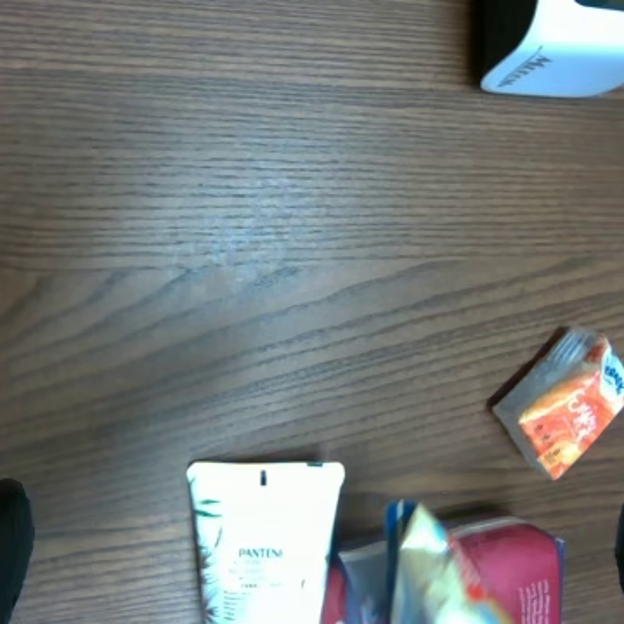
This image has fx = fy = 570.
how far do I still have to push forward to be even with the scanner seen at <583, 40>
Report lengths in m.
0.219 meters
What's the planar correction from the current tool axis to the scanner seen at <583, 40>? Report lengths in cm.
right: 12.5 centimeters, up: 7.2 centimeters
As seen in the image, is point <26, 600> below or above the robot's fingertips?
below
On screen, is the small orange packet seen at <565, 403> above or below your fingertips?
above
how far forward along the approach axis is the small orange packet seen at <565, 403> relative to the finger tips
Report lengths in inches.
7.1 inches
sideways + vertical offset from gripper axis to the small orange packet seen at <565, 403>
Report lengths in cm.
right: 13.6 centimeters, down: 10.5 centimeters
